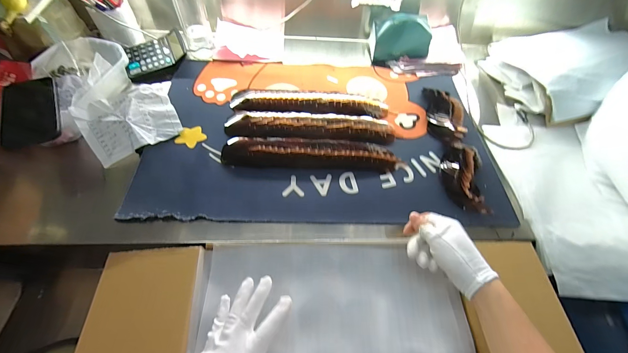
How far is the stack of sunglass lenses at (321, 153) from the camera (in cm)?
54.2
